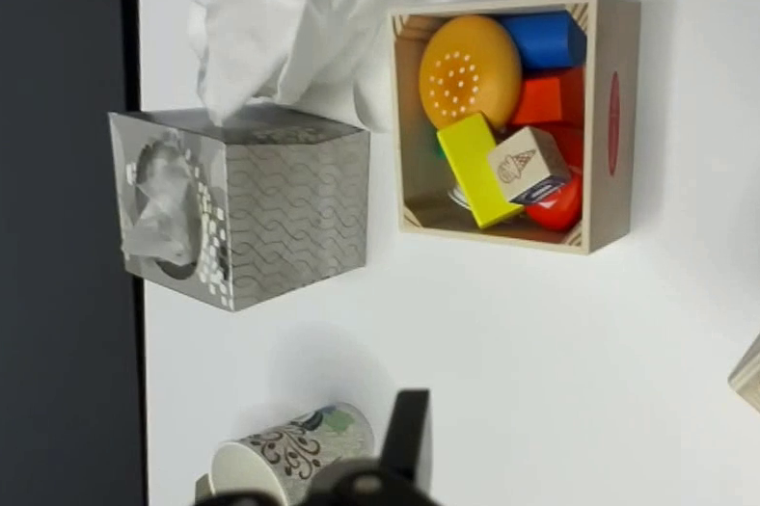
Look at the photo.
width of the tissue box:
16 cm
